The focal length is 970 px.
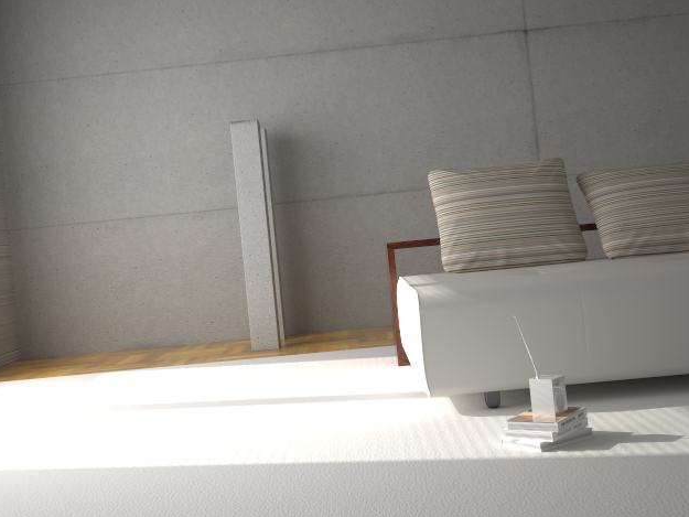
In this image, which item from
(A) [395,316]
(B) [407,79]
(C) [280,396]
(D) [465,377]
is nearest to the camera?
(D) [465,377]

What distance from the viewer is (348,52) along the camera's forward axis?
8015mm

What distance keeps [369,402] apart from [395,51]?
4.19 meters

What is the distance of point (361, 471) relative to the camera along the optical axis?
3.30 metres

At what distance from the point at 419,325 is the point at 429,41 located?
4.46 metres

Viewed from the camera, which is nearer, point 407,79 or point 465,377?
point 465,377

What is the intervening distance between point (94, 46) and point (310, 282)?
2675 mm

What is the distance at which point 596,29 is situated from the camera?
26.2 feet

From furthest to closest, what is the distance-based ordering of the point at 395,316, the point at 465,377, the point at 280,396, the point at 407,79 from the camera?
the point at 407,79 > the point at 395,316 > the point at 280,396 > the point at 465,377

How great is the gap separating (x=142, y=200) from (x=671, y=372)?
509 centimetres

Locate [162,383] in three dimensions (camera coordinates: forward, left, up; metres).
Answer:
(5.90, 1.10, -0.75)

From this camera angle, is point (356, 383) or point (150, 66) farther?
point (150, 66)

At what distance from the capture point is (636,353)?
4.07m

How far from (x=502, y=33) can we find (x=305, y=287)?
2640mm

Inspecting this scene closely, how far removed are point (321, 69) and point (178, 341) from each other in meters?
2.55

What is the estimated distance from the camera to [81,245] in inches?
318

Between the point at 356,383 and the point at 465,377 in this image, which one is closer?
the point at 465,377

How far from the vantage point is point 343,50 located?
801 cm

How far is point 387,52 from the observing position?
26.3 feet

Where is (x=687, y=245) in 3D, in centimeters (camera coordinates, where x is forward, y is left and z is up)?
(522, -181, 7)

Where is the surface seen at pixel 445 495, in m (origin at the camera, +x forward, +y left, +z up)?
(2.92, -0.30, -0.70)

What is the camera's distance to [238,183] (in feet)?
23.3

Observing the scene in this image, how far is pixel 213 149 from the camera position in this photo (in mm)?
8048
